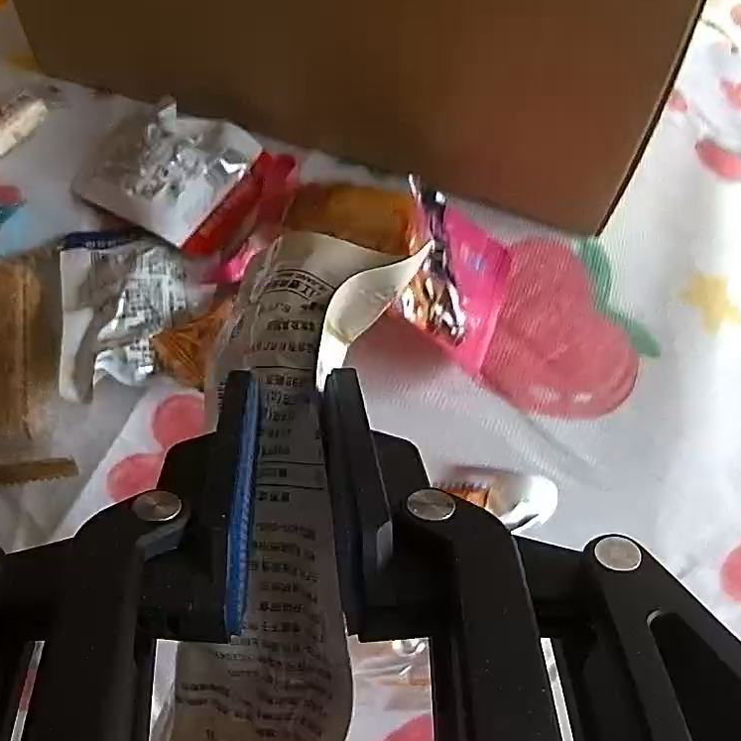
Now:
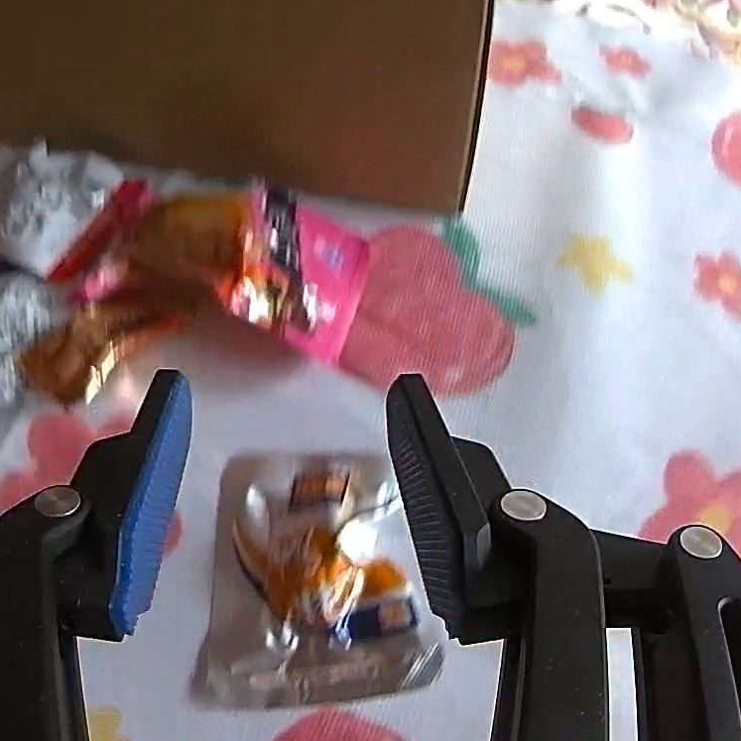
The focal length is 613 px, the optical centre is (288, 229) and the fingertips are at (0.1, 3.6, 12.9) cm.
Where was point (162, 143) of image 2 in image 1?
[300, 114]
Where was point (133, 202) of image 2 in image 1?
[277, 179]
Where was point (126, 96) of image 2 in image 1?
[274, 67]
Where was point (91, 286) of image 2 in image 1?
[235, 266]
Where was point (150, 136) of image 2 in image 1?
[286, 104]
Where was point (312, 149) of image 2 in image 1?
[464, 151]
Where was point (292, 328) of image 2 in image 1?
[441, 335]
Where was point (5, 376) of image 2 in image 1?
[138, 355]
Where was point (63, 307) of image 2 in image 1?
[201, 284]
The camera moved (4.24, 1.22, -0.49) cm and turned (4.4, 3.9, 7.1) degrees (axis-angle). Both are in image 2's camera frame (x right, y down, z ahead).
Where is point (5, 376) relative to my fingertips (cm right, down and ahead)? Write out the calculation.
In image 1: (138, 355)
Lens distortion: too large to triangulate
Depth ~ 19.4 cm
Right of the camera ~ -9.9 cm
Down from the camera ~ 5.2 cm
From the fingertips = (right, down, depth) - fingertips = (-9.9, 5.2, 19.4) - (0.1, 3.6, 12.9) = (-10.0, 1.6, 6.5) cm
Would closing now pinch that exact spot? no
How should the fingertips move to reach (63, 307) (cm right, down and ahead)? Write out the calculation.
In image 1: (201, 284)
Lens distortion: too large to triangulate
Depth ~ 21.9 cm
Right of the camera ~ -8.5 cm
Down from the camera ~ 2.9 cm
From the fingertips = (right, down, depth) - fingertips = (-8.5, 2.9, 21.9) - (0.1, 3.6, 12.9) = (-8.6, -0.7, 9.0) cm
Would closing now pinch that exact spot? no
